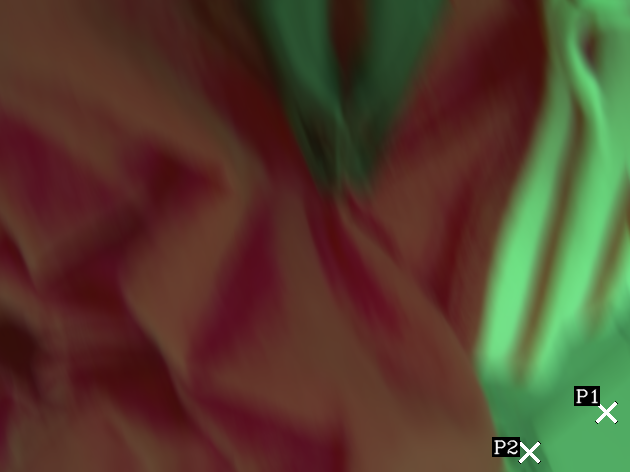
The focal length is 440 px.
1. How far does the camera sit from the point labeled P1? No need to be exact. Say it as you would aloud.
Sixty-four centimetres
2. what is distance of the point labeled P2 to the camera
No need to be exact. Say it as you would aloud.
Seventy-one centimetres
